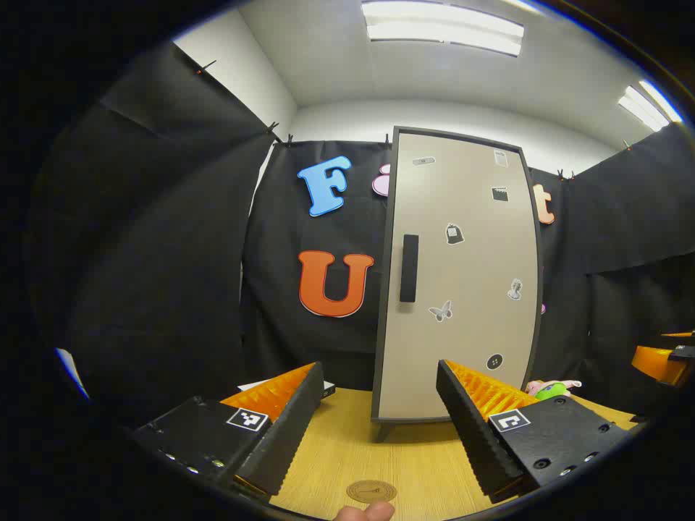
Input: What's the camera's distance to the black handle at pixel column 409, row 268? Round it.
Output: Around 43 cm.
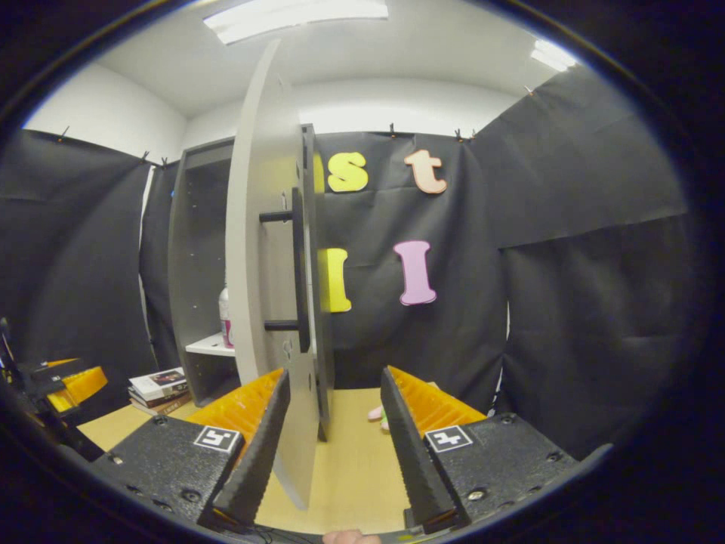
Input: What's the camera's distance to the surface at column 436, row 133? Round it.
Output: Around 101 cm.
